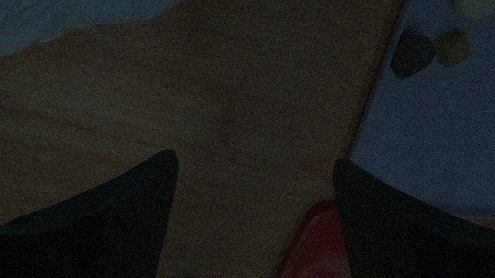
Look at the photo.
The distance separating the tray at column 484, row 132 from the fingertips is 26.8 cm.
